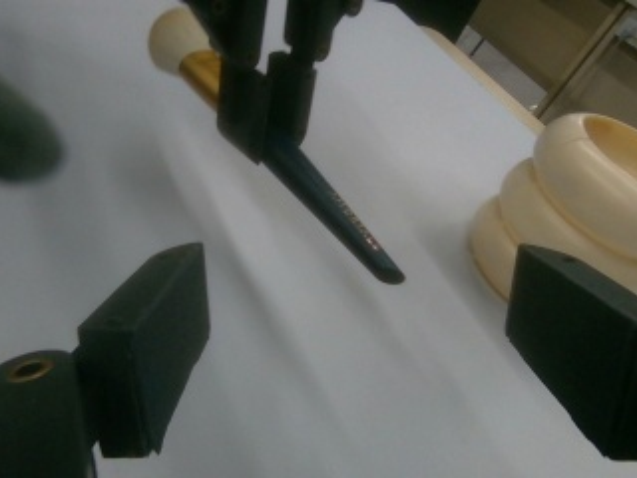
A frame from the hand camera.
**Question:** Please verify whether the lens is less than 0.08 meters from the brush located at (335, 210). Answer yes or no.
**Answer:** No

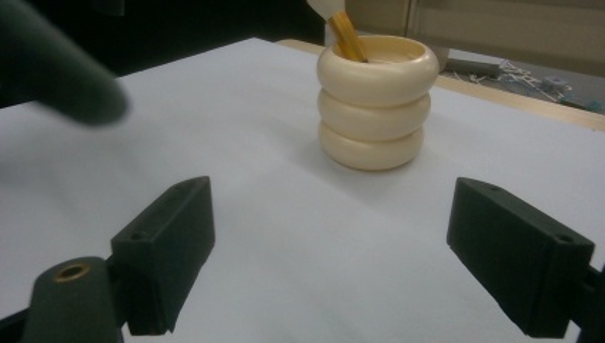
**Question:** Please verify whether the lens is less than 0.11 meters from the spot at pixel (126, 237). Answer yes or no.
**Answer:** Yes

